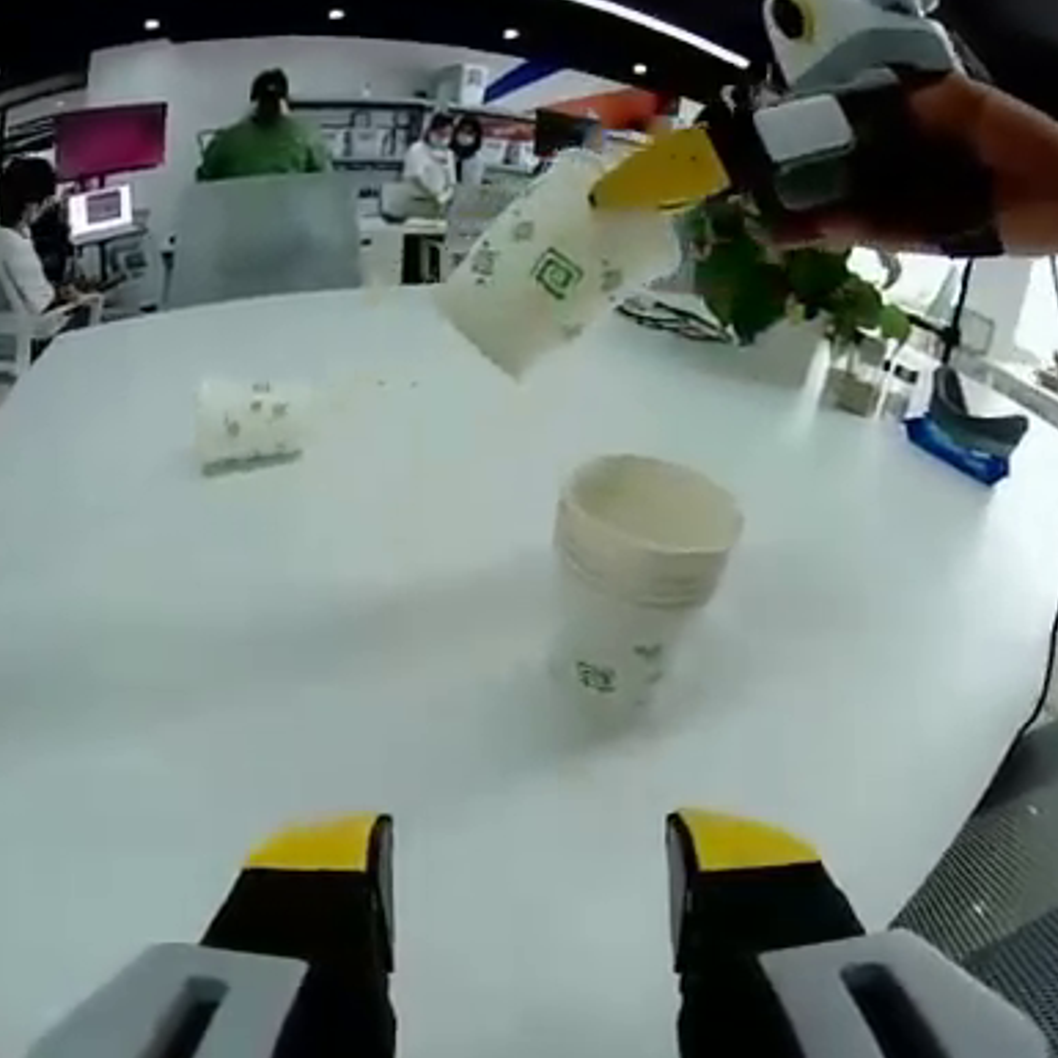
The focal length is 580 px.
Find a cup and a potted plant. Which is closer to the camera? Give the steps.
Cup: at (652, 504), depth ≈ 24.9 cm
Potted plant: at (754, 284), depth ≈ 72.3 cm
Comparison: 24.9 < 72.3
Closer: cup
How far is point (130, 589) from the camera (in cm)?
29.1
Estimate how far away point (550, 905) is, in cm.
18.6
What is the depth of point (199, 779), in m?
0.205
